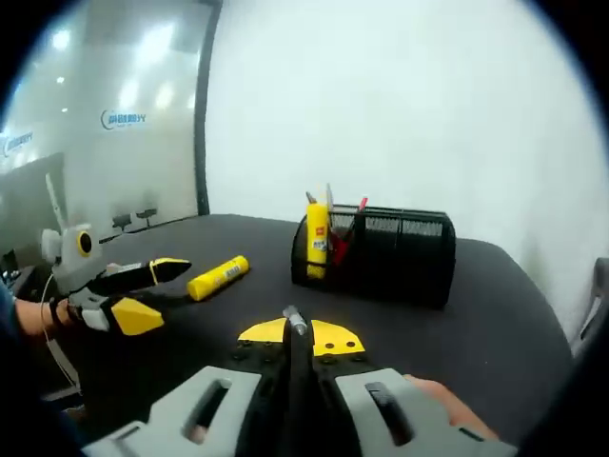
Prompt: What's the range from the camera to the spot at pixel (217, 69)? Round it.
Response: approximately 0.75 m

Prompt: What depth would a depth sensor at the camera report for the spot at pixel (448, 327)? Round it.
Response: approximately 0.16 m

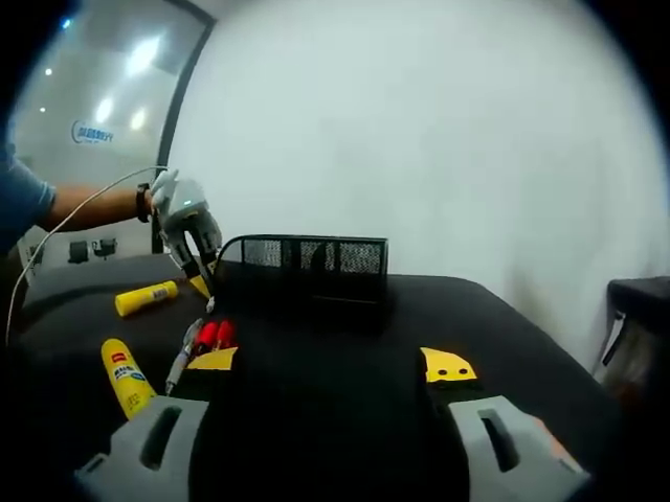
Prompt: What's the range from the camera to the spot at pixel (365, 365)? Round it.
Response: approximately 0.16 m

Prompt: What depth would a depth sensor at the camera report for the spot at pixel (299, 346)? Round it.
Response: approximately 0.19 m

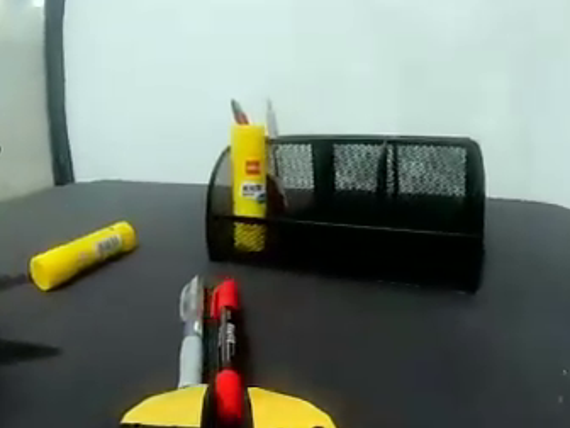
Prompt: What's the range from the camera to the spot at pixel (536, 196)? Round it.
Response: approximately 0.48 m

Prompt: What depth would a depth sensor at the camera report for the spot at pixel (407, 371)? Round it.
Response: approximately 0.15 m

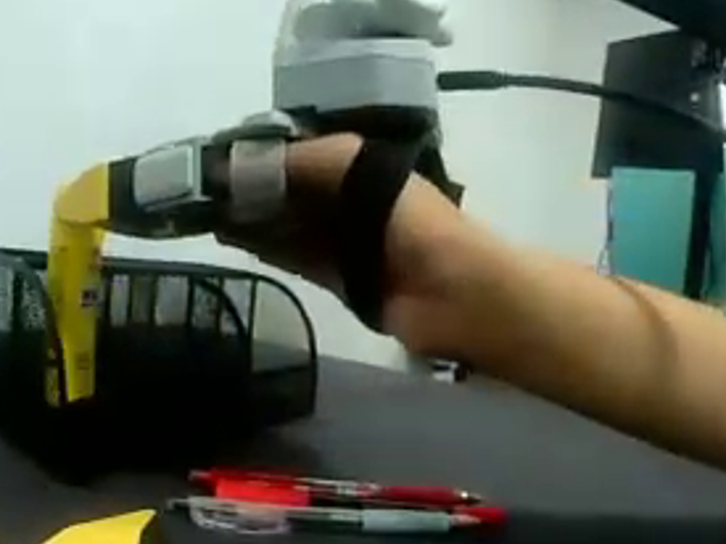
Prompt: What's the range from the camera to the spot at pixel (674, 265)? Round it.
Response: approximately 0.87 m

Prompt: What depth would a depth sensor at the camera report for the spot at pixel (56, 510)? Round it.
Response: approximately 0.20 m

